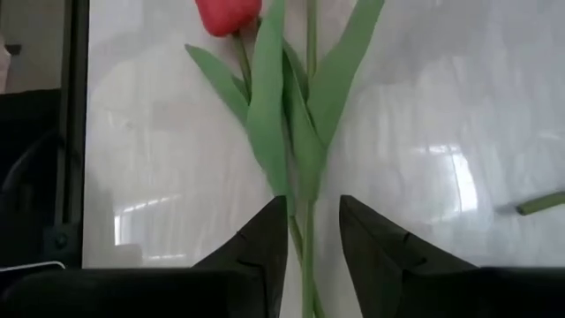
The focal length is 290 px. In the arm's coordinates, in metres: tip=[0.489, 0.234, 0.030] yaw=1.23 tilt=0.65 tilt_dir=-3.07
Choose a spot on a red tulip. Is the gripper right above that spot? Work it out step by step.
Red tulip: at (228, 14)
Going straight down, the gripper lands at: (322, 211)
Error right in the picture ≈ -0.039 m
Error up in the picture ≈ 0.092 m
Picture right, in the arm's axes = (cos(yaw), sin(yaw)) = (cos(1.23), sin(1.23)) = (0.334, 0.942)
Picture up, in the arm's axes = (-sin(yaw), cos(yaw)) = (-0.942, 0.334)
Move = error right · picture right + error up · picture up = -0.039 · (0.334, 0.942) + 0.092 · (-0.942, 0.334) = (-0.100, -0.006) m
Target = tip + move = (0.489, 0.234) + (-0.100, -0.006) = (0.389, 0.228) m
Distance to move = √((-0.100)² + (-0.006)²) = 0.100 m
Lined up (within 0.02 m)? 0.100 ≥ 0.02, so no
